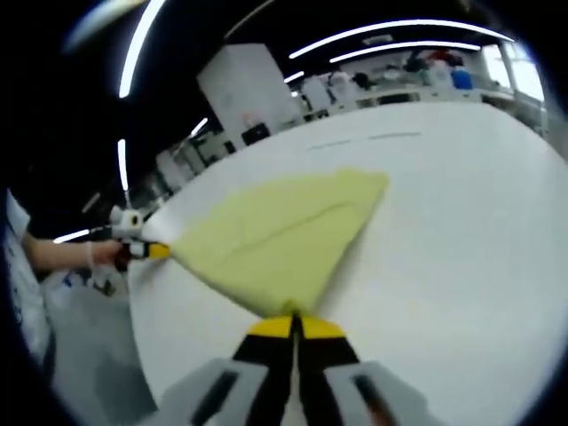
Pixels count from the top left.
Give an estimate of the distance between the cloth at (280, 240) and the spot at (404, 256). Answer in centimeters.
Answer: 11.6 centimeters
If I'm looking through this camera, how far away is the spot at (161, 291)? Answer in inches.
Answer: 9.4 inches
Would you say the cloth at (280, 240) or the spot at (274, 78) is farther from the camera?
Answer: the spot at (274, 78)
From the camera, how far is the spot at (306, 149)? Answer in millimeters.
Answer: 493 millimeters
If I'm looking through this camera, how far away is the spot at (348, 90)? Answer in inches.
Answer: 70.4 inches
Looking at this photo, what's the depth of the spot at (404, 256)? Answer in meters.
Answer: 0.124 meters
